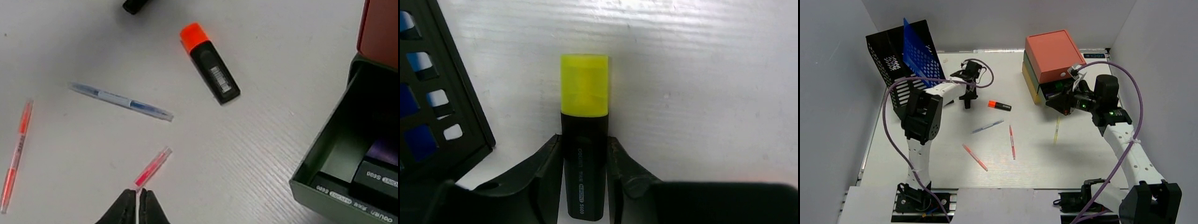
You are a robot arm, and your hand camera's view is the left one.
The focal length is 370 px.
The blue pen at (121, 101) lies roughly 29.8 centimeters from the fingertips.
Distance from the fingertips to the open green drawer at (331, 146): 17.0 centimeters.
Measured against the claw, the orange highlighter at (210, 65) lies right.
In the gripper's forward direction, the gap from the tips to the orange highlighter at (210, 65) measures 24.7 centimeters.
